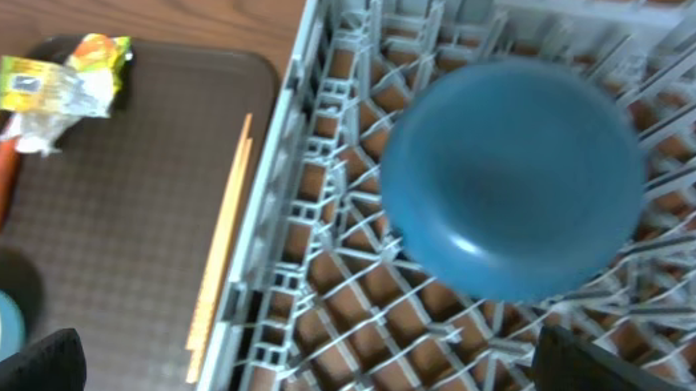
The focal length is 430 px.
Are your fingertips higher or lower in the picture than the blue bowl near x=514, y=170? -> Lower
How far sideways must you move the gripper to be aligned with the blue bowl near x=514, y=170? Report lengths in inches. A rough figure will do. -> Right 5in
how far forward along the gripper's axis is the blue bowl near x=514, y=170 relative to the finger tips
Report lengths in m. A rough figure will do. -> 0.22m
